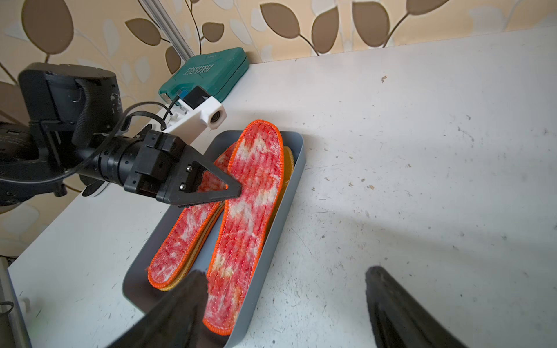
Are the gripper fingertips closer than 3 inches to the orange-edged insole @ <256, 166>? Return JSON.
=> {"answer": false}
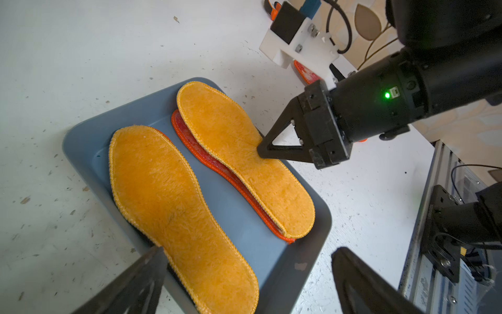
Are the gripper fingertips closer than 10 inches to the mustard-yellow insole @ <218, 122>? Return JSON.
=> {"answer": true}
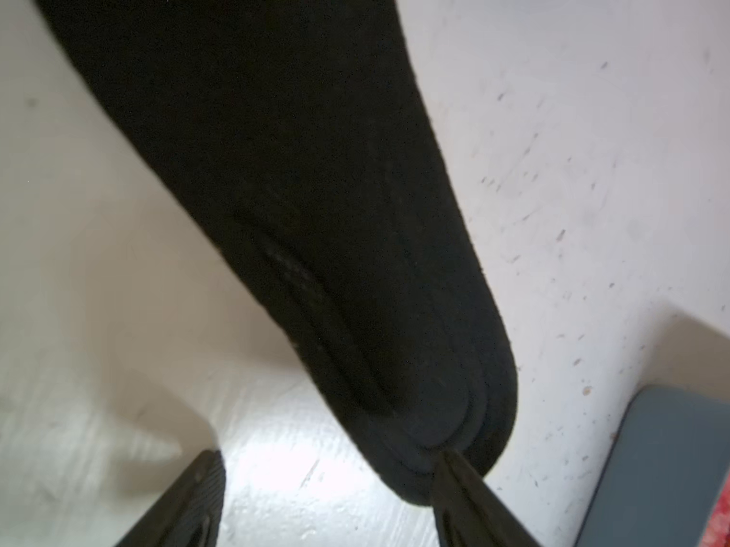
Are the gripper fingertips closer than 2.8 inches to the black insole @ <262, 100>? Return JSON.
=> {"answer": false}
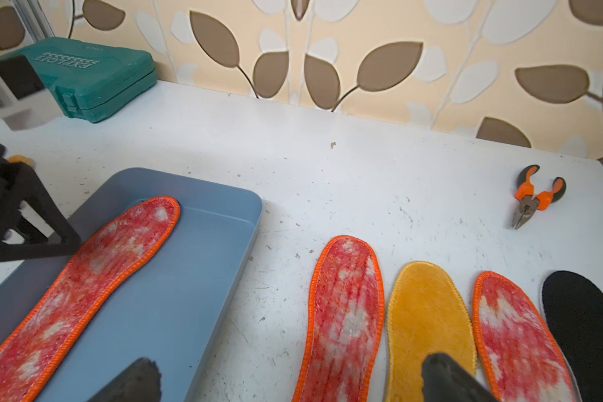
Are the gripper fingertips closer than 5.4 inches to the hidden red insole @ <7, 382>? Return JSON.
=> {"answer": false}
